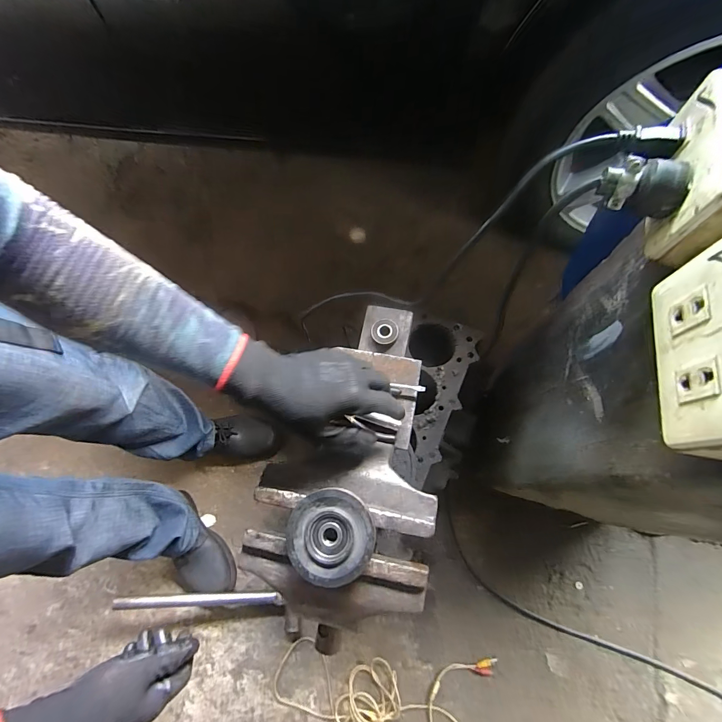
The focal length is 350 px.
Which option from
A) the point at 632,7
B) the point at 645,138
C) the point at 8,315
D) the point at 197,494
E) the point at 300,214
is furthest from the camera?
the point at 300,214

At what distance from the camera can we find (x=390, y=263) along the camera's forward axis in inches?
45.39

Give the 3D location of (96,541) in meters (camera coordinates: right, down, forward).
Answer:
(-0.465, 0.317, 0.623)

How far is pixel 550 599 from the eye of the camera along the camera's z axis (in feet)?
2.680

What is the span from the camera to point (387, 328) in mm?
534

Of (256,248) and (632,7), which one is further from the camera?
(256,248)

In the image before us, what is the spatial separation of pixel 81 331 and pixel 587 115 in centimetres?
95.6

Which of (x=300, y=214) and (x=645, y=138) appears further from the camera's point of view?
(x=300, y=214)

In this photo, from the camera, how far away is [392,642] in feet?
2.692

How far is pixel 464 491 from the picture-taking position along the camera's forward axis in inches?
34.56

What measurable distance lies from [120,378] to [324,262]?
744mm

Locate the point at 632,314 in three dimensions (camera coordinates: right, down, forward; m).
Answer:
(0.277, -0.047, 0.362)

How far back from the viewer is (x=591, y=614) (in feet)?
2.628

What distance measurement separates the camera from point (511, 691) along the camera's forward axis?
76.8 centimetres

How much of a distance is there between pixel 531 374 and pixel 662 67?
1.933ft

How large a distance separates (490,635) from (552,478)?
56.7 cm

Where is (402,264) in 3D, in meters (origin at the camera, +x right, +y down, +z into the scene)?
(0.133, -0.308, 1.136)

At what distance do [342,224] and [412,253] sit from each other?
0.909 feet

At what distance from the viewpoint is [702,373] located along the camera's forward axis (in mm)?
209

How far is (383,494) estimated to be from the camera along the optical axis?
39.4 cm

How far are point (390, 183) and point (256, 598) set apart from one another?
1.345 meters

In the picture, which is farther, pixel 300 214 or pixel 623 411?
pixel 300 214

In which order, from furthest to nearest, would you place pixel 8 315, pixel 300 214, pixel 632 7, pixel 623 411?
pixel 300 214 > pixel 632 7 > pixel 8 315 > pixel 623 411
